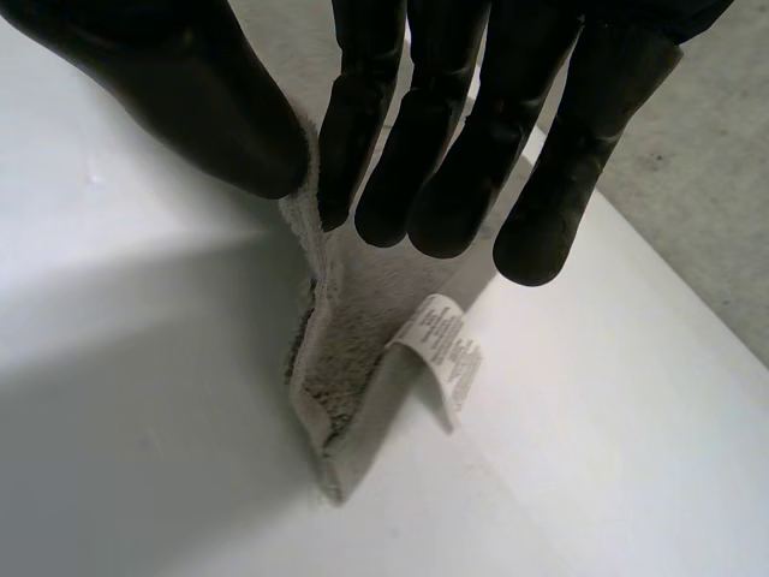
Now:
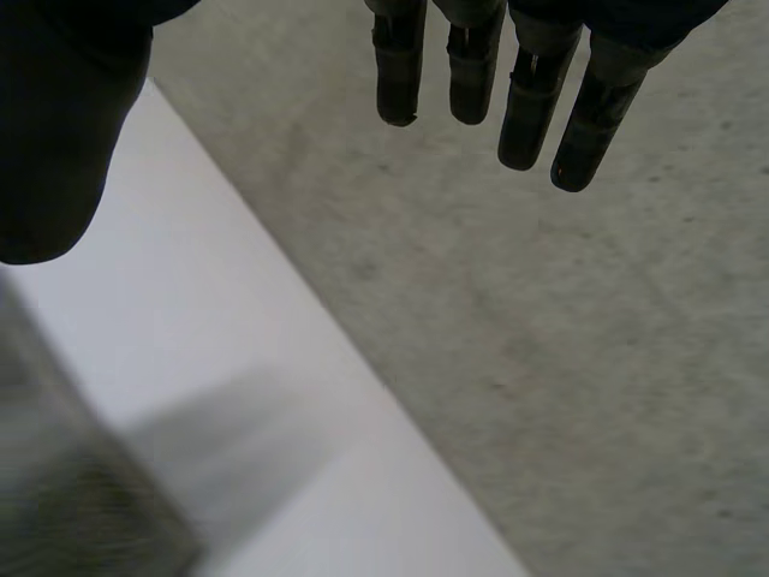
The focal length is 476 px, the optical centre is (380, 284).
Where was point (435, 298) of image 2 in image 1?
[738, 181]
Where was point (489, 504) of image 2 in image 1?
out of view
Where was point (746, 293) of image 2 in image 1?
out of view
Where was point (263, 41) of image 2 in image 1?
out of view
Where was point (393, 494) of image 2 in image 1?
[714, 359]
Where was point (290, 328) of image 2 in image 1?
[595, 217]
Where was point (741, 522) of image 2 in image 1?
out of view
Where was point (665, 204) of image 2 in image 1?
out of view
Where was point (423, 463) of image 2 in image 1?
[727, 340]
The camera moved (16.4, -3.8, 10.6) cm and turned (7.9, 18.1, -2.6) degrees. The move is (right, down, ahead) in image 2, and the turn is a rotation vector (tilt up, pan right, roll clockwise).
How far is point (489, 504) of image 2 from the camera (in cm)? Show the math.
Match in image 1: out of view, so can't triangulate
Estimated depth ~ 54.8 cm
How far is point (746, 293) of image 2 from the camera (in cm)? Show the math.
Match in image 1: out of view, so can't triangulate
Estimated depth ~ 45.1 cm
